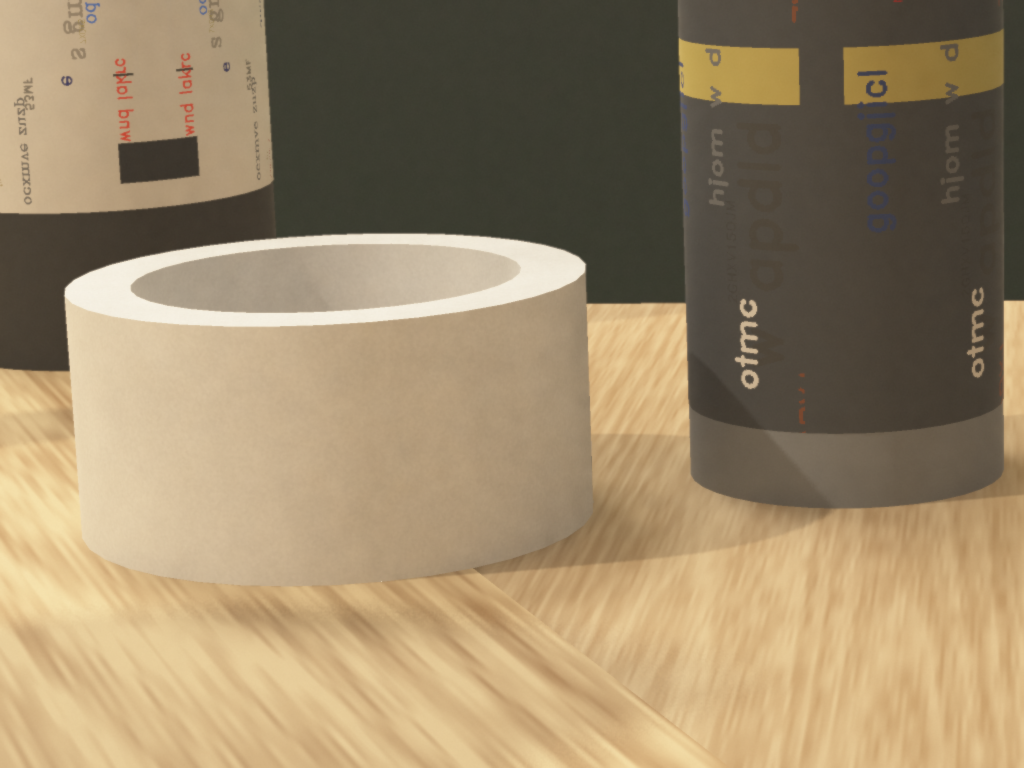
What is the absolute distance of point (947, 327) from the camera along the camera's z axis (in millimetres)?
557

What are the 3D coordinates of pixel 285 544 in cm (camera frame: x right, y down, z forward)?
(-4.1, 2.9, 51.8)

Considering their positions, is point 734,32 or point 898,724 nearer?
point 898,724

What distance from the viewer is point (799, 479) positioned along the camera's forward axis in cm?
56.1

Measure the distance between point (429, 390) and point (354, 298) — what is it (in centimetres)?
8.6

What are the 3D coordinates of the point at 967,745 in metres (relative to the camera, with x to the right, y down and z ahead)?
(0.067, 0.053, 0.424)

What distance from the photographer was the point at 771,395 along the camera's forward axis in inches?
22.03

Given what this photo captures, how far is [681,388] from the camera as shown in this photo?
2.206ft

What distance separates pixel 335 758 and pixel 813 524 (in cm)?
15.0

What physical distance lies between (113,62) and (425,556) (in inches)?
8.93

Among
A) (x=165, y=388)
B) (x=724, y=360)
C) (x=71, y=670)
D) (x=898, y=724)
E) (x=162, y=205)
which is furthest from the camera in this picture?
(x=162, y=205)

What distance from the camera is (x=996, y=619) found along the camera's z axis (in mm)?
485

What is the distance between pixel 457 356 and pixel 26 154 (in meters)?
0.226

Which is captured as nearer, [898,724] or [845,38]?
[898,724]

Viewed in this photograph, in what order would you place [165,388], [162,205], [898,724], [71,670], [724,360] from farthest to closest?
[162,205], [724,360], [165,388], [71,670], [898,724]

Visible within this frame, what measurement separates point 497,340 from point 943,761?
13.9 centimetres

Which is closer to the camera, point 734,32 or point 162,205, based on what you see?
point 734,32

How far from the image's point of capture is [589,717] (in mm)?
442

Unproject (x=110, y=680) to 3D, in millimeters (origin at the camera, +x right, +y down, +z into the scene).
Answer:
(-66, 49, 469)

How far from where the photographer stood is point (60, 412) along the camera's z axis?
0.672 metres

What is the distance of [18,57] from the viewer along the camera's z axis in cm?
70.3

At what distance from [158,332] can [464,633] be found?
82mm

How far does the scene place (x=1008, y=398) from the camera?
0.649 meters
